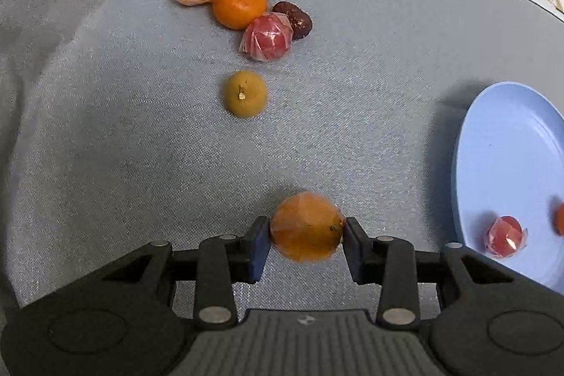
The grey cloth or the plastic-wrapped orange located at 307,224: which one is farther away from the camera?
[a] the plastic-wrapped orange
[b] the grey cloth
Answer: [b]
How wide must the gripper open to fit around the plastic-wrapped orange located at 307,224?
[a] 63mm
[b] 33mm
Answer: [b]
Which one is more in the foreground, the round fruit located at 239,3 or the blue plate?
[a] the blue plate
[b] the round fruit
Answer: [b]
